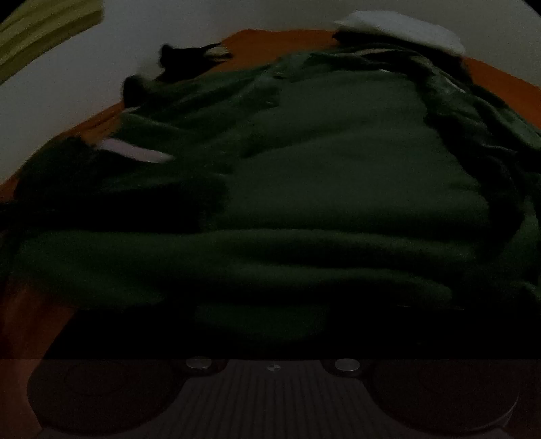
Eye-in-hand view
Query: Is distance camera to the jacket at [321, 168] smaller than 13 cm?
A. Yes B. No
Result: B. No
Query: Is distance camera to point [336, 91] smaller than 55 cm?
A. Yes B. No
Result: A. Yes
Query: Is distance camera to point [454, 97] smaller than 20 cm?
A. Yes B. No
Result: B. No
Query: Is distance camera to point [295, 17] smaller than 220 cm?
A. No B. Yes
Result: B. Yes
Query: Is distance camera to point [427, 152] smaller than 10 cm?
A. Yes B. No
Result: B. No
